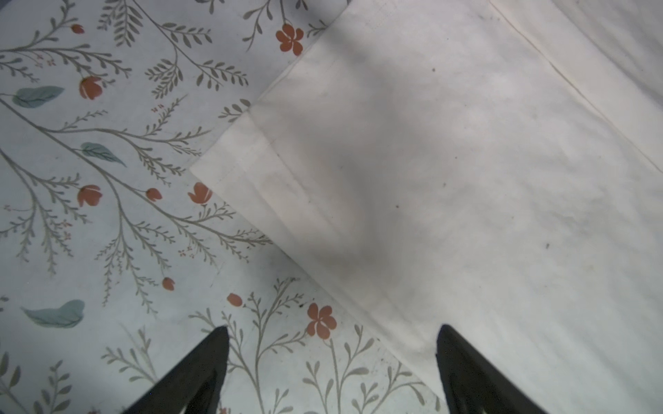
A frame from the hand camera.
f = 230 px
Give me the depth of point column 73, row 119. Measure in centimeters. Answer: It's about 12.8 centimeters away.
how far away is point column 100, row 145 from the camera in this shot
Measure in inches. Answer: Roughly 5.1 inches from the viewpoint.
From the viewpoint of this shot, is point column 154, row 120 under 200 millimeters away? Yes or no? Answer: yes
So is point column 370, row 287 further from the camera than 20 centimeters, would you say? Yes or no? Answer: no
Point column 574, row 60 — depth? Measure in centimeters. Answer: Approximately 16.3 centimeters.
